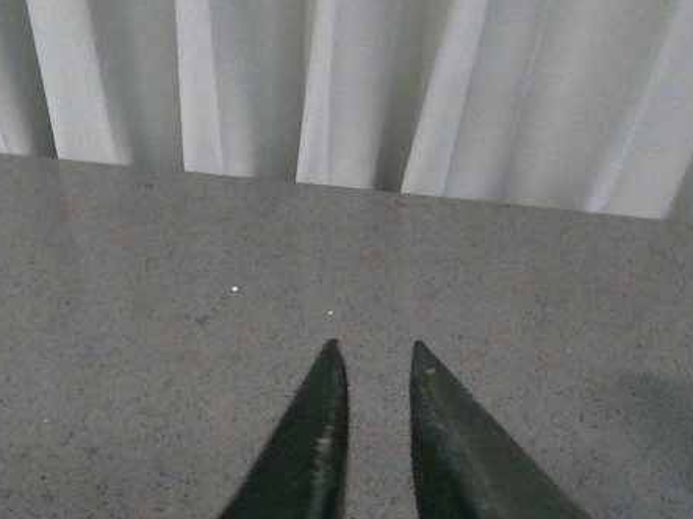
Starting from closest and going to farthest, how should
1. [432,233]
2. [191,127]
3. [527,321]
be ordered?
[527,321] → [432,233] → [191,127]

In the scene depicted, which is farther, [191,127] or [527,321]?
[191,127]

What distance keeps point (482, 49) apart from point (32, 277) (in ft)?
1.511

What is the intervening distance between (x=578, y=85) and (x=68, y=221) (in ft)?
1.711

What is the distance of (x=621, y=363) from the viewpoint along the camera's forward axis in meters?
0.486

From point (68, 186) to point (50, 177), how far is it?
3.5 centimetres

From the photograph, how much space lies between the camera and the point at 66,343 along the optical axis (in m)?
0.466

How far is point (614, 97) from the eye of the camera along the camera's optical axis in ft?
2.018

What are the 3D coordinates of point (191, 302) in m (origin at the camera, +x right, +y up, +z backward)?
(-0.129, -0.036, -0.516)

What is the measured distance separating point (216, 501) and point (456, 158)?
43.2 centimetres

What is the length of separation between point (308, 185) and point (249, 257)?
0.159m

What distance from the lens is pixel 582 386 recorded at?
46.3 cm

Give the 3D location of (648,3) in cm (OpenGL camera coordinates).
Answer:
(26.7, 22.6, -55.5)

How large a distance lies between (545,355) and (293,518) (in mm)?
453

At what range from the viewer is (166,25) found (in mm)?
623

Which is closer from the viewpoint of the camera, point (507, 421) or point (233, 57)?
point (507, 421)

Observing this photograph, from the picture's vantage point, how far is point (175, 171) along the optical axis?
0.723 metres

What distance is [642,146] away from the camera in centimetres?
62.6

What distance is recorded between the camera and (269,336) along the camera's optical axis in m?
0.486

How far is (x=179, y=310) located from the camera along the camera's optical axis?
50.7 cm

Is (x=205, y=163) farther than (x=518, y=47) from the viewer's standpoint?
Yes

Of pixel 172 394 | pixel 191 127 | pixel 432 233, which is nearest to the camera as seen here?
pixel 172 394

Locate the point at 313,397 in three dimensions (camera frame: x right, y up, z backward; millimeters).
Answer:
(-4, -18, -83)
